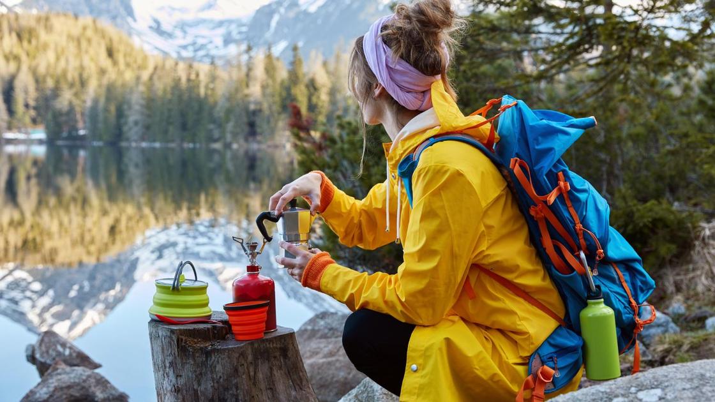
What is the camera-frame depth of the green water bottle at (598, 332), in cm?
200.0
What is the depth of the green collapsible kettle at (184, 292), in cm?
242.0
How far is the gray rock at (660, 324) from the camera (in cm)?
469.9
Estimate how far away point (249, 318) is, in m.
2.350
